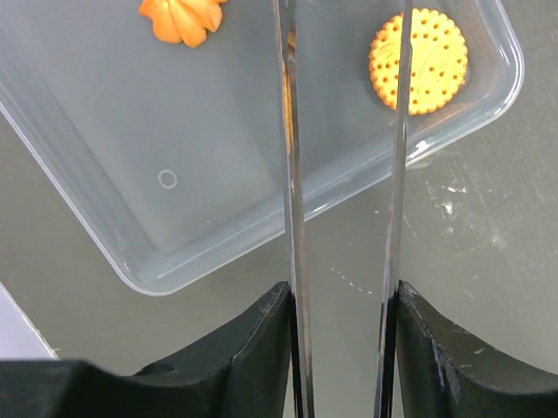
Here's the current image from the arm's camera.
### Should the gripper move right or left so that it ends up farther from the orange flower-shaped cookie?
a: left
b: right
b

### Does the tray @ (156, 273) have to be pushed rightward to align with the gripper, assuming the gripper remains in place?
a: Yes
b: No
a

### With respect to the image's vertical axis, is the orange flower-shaped cookie displaced down or up from the tray @ (156, 273)?
a: up
b: down
a

### Does moving the gripper forward 15 centimeters result in the fingertips stopping short of the tray @ (156, 273)?
a: No
b: Yes
a

